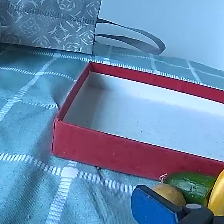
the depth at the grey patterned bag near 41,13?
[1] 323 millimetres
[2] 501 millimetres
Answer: [2] 501 millimetres
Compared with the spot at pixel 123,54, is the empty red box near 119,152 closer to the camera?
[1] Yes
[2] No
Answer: [1] Yes
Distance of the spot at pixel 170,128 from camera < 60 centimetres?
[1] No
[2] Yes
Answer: [2] Yes
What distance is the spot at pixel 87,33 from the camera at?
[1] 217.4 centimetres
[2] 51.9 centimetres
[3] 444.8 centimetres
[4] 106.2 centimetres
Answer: [2] 51.9 centimetres
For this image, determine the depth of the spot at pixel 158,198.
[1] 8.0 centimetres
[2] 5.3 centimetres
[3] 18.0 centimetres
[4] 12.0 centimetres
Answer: [4] 12.0 centimetres
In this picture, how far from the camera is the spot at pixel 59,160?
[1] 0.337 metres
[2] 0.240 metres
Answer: [2] 0.240 metres
